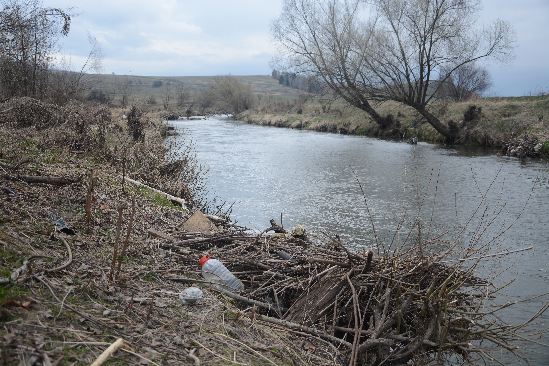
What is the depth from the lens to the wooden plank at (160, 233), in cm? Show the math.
Edges: (147, 230), (173, 239)
True span across the line of sight ≈ 36.1 cm
Span in the image = √((173 - 147)² + (239 - 230)²) = 28 px
Focal length ≈ 340 px
Distance from the camera = focal length × true span / span in the image = 340 × 36.1 / 28 = 438.4 cm
